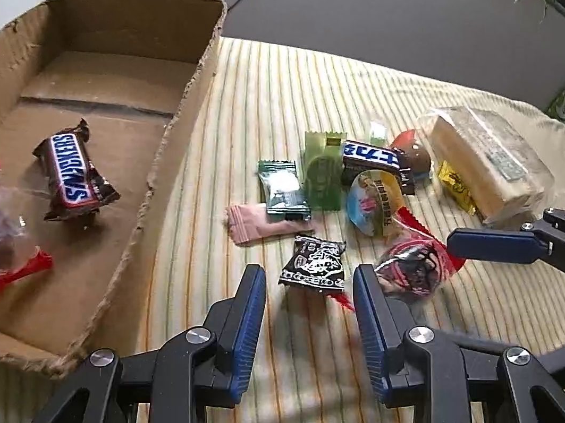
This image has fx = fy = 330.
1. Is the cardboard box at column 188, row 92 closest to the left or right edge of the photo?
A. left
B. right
A
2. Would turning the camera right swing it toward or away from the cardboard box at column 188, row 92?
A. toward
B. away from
B
